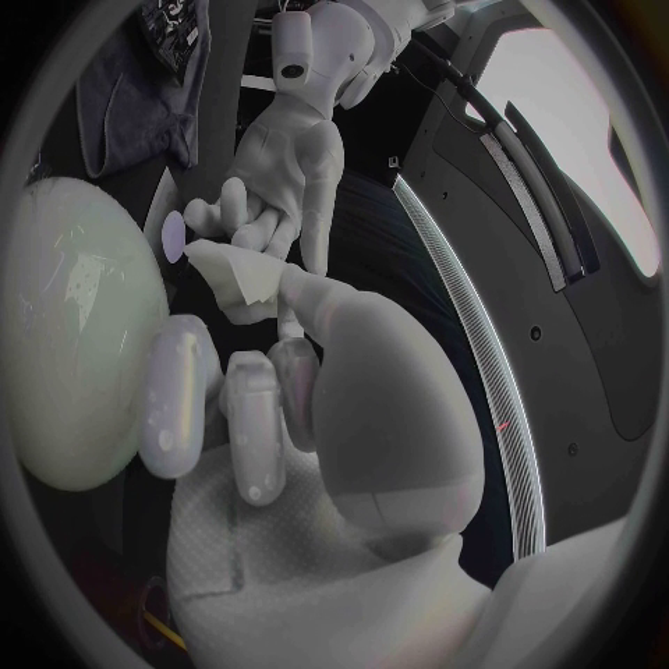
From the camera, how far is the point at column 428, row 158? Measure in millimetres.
1626 mm
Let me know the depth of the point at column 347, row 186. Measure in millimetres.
1733 mm
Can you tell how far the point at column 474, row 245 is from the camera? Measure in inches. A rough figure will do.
47 in
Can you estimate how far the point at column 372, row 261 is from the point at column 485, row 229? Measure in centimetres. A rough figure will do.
98 cm
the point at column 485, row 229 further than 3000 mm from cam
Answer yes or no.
No
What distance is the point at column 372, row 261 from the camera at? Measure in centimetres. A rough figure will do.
123 cm
